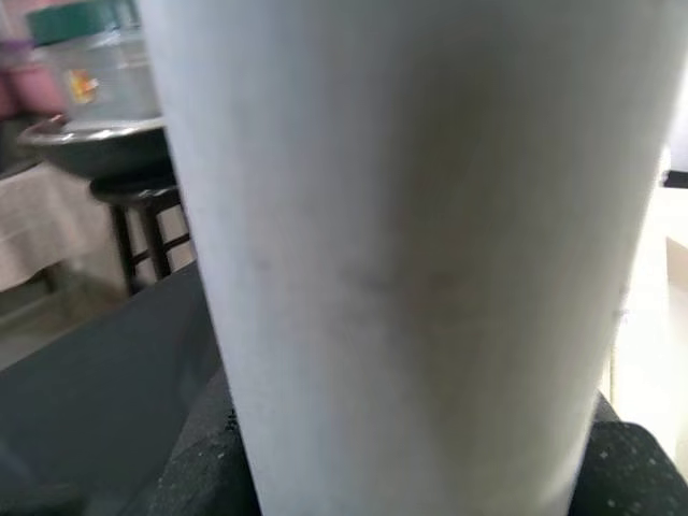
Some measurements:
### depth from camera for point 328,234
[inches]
1.9 inches

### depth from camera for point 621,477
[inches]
2.4 inches

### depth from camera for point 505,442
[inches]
2.3 inches

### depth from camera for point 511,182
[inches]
1.7 inches

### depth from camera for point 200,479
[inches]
2.4 inches

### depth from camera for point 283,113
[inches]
1.7 inches

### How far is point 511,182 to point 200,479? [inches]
2.2 inches

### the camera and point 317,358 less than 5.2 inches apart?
yes

